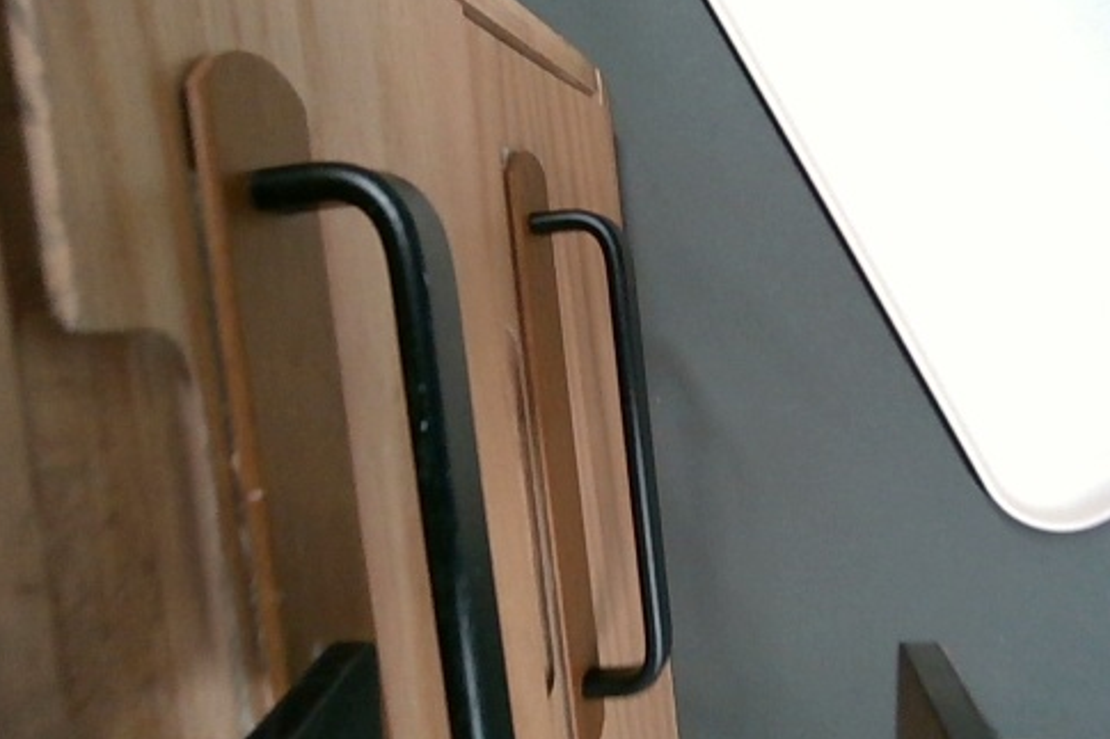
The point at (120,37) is 30.7 cm above the work surface.
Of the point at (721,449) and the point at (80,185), the point at (80,185) is higher.
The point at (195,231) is 29.6 cm above the work surface.
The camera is 41.9 cm above the work surface.
